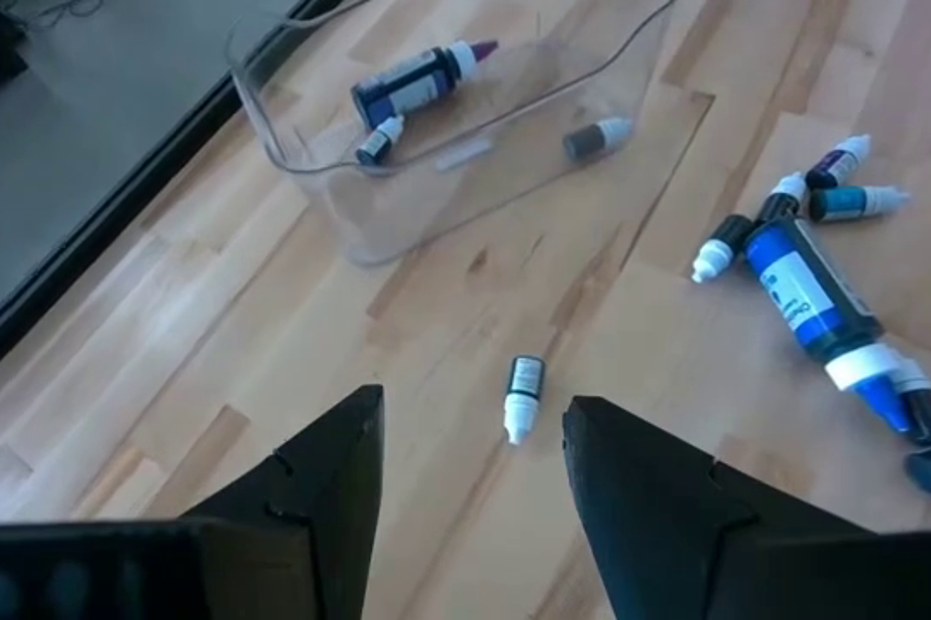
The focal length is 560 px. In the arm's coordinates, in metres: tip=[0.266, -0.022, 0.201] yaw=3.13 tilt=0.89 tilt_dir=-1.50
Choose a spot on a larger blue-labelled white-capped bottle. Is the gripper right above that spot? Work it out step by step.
Larger blue-labelled white-capped bottle: at (831, 321)
Spot straight below the gripper: (492, 557)
Gap right in the picture ≈ 0.177 m
Gap up in the picture ≈ 0.100 m
Picture right, in the arm's axes = (cos(yaw), sin(yaw)) = (cos(3.13), sin(3.13)) = (-1.000, 0.012)
Picture up, in the arm's axes = (-sin(yaw), cos(yaw)) = (-0.012, -1.000)
Move = gap right × picture right + gap up × picture up = 0.177 × (-1.000, 0.012) + 0.100 × (-0.012, -1.000) = (-0.178, -0.098) m
New position = tip + move = (0.266, -0.022) + (-0.178, -0.098) = (0.088, -0.120) m
Distance to move = √((-0.178)² + (-0.098)²) = 0.203 m
Lined up (within 0.02 m)? 0.203 ≥ 0.02, so no
